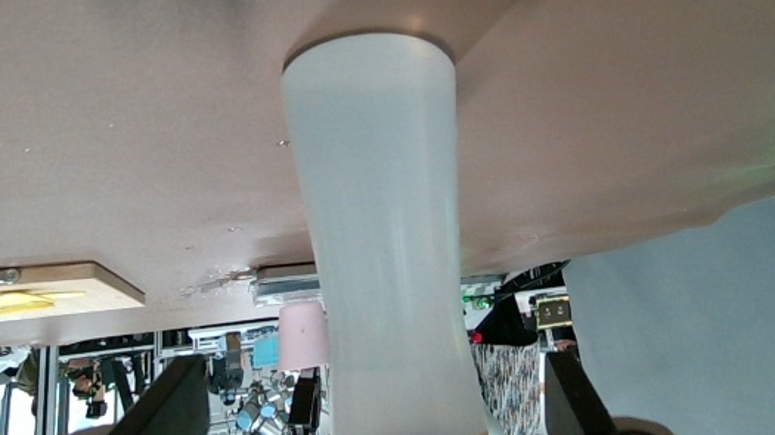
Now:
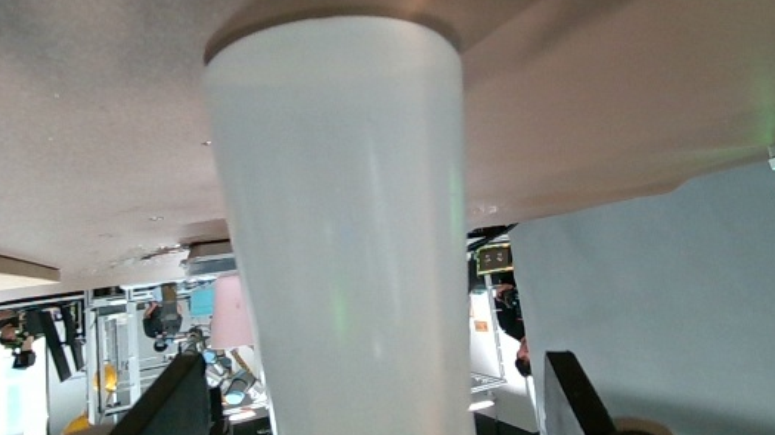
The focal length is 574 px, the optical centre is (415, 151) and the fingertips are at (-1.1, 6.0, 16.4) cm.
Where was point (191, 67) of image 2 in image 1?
[272, 72]
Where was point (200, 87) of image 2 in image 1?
[278, 90]
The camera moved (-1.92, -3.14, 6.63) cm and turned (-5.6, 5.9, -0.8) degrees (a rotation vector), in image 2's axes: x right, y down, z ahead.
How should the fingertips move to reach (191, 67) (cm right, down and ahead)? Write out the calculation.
Match in image 1: (272, 72)
Lens distortion: small
Without the rotation = (272, 72) rotated by (5.6, -5.9, 0.8) degrees = (205, 8)
Shift in y = 8 - 67 = -59 px
Pixels from centre = 8 - 151 = -143 px
Depth = (focal length * move down - pixels from centre * move ahead) / shift = (574 * (-3.14) - (-143) * 6.63) / (-59) = (-1802.36 - (-948.09)) / (-59) = -854.27 / (-59) = 14.5 cm
Right of the camera = (x - centre x) * depth / focal length = (191 - 415) * 14.5 / 574 = -5.7 cm
Down from the camera = (y - centre y) * depth / focal length = (67 - 151) * 14.5 / 574 = -2.1 cm
From the fingertips = (right, down, depth) - fingertips = (-5.7, -2.1, 14.5) - (-1.1, 6.0, 16.4) = (-4.6, -8.1, -1.9) cm
Between the fingers? no
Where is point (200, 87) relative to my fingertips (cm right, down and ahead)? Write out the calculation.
Match in image 1: (278, 90)
Lens distortion: small
Without the rotation = (278, 90) rotated by (5.6, -5.9, 0.8) degrees = (212, 27)
Shift in y = 27 - 87 = -60 px
Pixels from centre = 27 - 151 = -124 px
Depth = (focal length * move down - pixels from centre * move ahead) / shift = (574 * (-3.14) - (-124) * 6.63) / (-60) = (-1802.36 - (-822.12)) / (-60) = -980.24 / (-60) = 16.3 cm
Right of the camera = (x - centre x) * depth / focal length = (200 - 415) * 16.3 / 574 = -6.1 cm
Down from the camera = (y - centre y) * depth / focal length = (87 - 151) * 16.3 / 574 = -1.8 cm
From the fingertips = (right, down, depth) - fingertips = (-6.1, -1.8, 16.3) - (-1.1, 6.0, 16.4) = (-5.0, -7.8, -0.1) cm
Between the fingers? no
